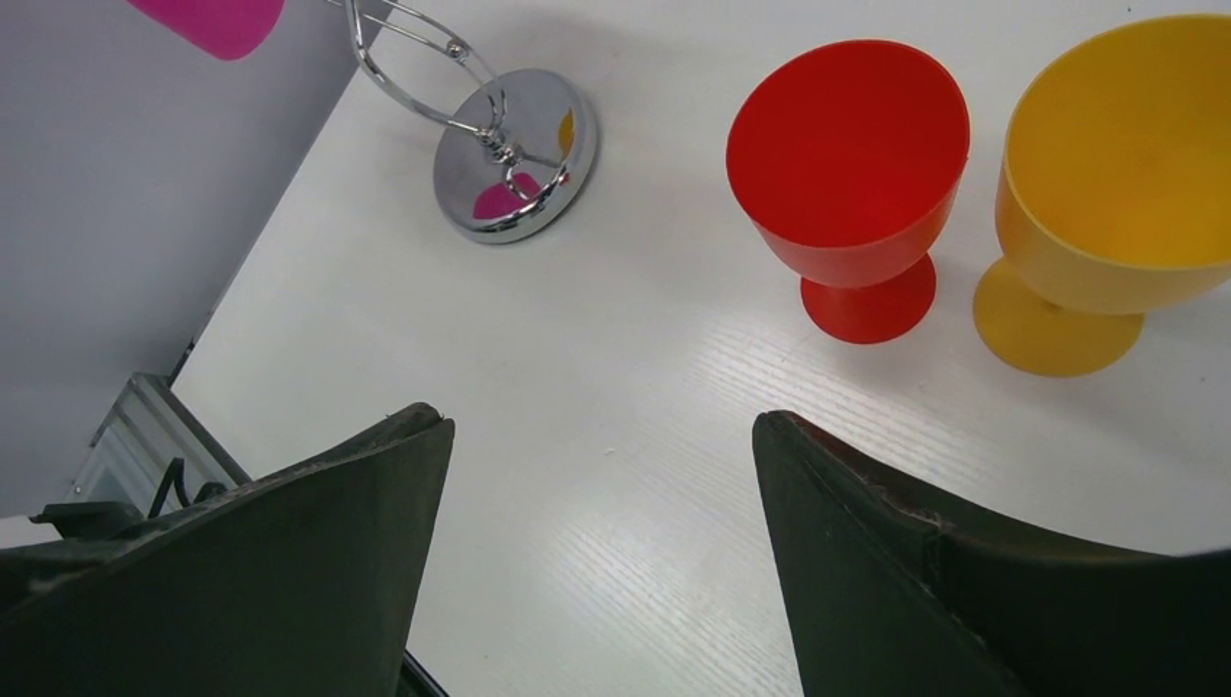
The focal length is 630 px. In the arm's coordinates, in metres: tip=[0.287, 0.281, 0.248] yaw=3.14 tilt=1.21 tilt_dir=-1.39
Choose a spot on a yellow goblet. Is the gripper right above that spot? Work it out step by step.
Yellow goblet: at (1114, 199)
Spot straight below the gripper: (784, 491)
Gap right in the picture ≈ 0.151 m
Gap up in the picture ≈ 0.099 m
Picture right, in the arm's axes = (cos(yaw), sin(yaw)) = (cos(3.14), sin(3.14)) = (-1.000, 0.002)
Picture up, in the arm's axes = (-sin(yaw), cos(yaw)) = (-0.002, -1.000)
Move = gap right × picture right + gap up × picture up = 0.151 × (-1.000, 0.002) + 0.099 × (-0.002, -1.000) = (-0.151, -0.099) m
New position = tip + move = (0.287, 0.281) + (-0.151, -0.099) = (0.136, 0.182) m
Distance to move = √((-0.151)² + (-0.099)²) = 0.181 m
Lined up (within 0.02 m)? 0.181 ≥ 0.02, so no
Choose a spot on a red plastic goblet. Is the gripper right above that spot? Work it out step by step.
Red plastic goblet: at (848, 144)
Spot straight below the gripper: (784, 491)
Gap right in the picture ≈ 0.060 m
Gap up in the picture ≈ 0.129 m
Picture right, in the arm's axes = (cos(yaw), sin(yaw)) = (cos(3.14), sin(3.14)) = (-1.000, 0.002)
Picture up, in the arm's axes = (-sin(yaw), cos(yaw)) = (-0.002, -1.000)
Move = gap right × picture right + gap up × picture up = 0.060 × (-1.000, 0.002) + 0.129 × (-0.002, -1.000) = (-0.060, -0.129) m
New position = tip + move = (0.287, 0.281) + (-0.060, -0.129) = (0.227, 0.152) m
Distance to move = √((-0.060)² + (-0.129)²) = 0.142 m
Lined up (within 0.02 m)? 0.142 ≥ 0.02, so no
